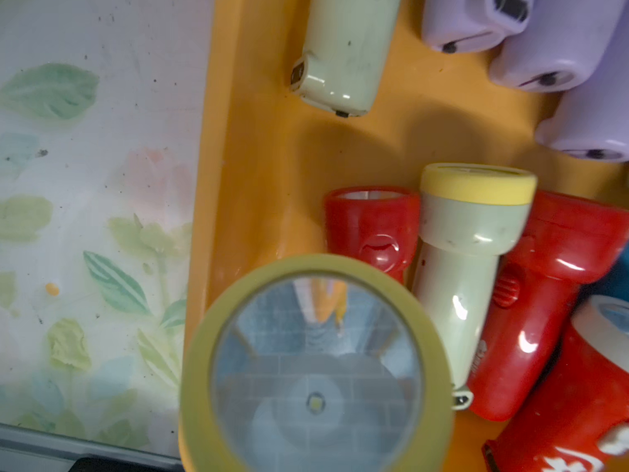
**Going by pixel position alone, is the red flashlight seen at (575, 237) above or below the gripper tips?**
The red flashlight seen at (575, 237) appears above the gripper tips in the 2D image.

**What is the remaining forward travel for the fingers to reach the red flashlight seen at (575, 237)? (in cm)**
About 4.6 cm along the axis.

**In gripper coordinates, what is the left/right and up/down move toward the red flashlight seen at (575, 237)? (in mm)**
Go 112 mm right and 35 mm up.

